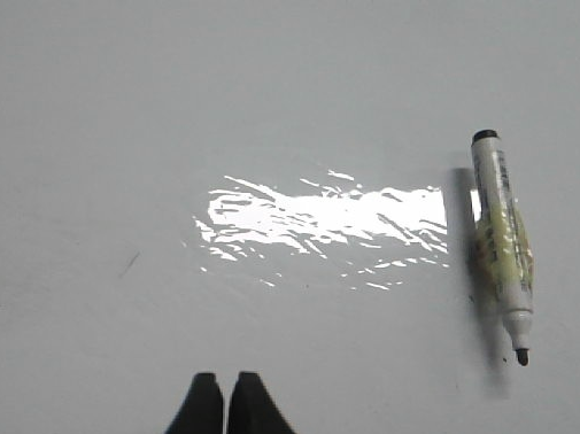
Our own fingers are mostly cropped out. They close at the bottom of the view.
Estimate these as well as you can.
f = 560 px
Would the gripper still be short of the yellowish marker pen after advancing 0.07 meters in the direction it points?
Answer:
Yes
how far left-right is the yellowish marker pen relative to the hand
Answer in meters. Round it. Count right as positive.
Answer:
0.14
